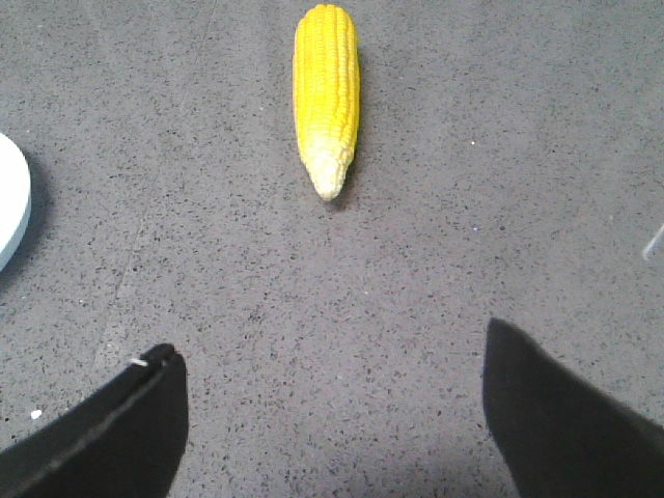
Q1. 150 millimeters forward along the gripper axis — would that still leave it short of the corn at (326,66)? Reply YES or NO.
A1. YES

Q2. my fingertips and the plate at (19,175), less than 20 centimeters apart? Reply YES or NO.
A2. NO

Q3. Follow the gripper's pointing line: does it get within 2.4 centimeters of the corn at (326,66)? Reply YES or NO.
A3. NO

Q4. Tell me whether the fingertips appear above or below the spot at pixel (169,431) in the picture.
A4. above

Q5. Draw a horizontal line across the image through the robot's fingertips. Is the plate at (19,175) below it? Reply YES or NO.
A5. NO

